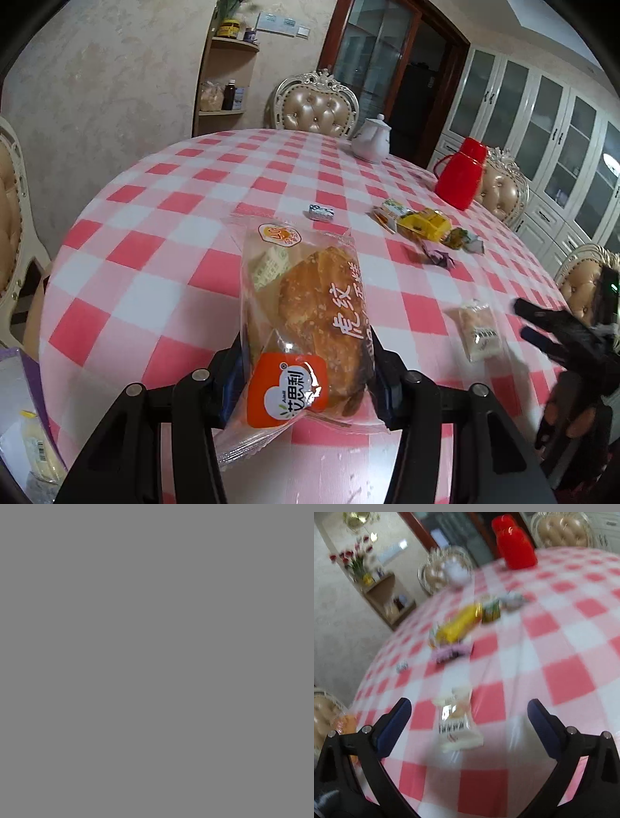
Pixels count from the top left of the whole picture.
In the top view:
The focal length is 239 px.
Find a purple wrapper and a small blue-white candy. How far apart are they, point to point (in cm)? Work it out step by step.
Purple wrapper: pixel (438, 258), depth ≈ 33.0 cm
Small blue-white candy: pixel (322, 212), depth ≈ 34.6 cm
Difference across the image ≈ 19.3 cm
Depth difference = 34.6 − 33.0 = 1.6 cm
Distance = √(difference across the image² + depth difference²) = √(19.3² + 1.6²) = 19.4 cm
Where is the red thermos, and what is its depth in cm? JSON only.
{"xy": [461, 172], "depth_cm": 60.4}
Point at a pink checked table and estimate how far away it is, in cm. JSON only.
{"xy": [194, 194], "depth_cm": 33.2}
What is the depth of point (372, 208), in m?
0.44
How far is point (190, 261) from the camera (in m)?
0.23
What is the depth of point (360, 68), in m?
1.42
